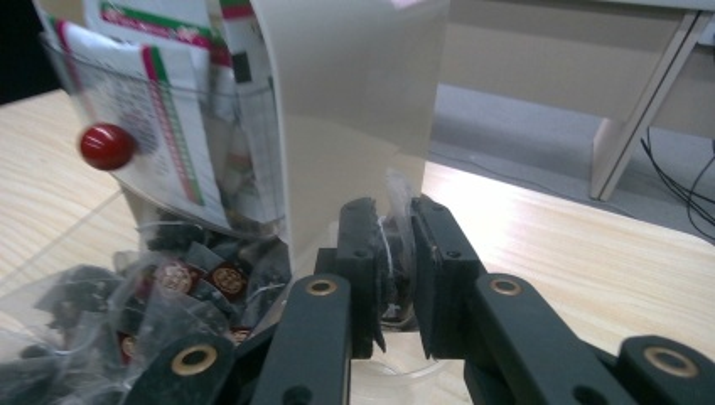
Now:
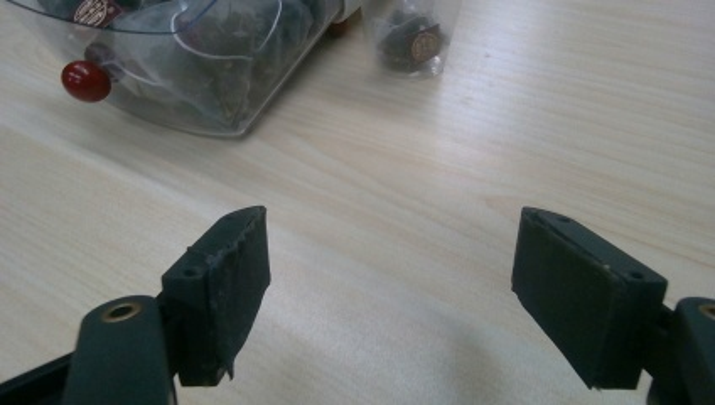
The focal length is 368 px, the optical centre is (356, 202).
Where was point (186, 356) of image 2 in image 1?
on the gripper
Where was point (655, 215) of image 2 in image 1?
out of view
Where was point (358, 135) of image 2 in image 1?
out of view
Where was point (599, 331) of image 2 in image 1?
on the gripper
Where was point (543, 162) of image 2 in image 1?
out of view
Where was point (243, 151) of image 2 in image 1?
out of view
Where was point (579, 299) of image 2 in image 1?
on the gripper
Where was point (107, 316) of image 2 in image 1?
on the gripper
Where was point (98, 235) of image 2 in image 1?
out of view
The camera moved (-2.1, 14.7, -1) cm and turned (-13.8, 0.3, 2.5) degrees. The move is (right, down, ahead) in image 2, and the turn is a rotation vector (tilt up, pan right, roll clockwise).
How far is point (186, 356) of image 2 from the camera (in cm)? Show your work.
Same point in image 1: it moves with the camera, so can't triangulate
Depth ≈ 6.7 cm
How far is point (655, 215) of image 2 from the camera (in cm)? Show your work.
Same point in image 1: out of view, so can't triangulate
Depth ≈ 15.5 cm
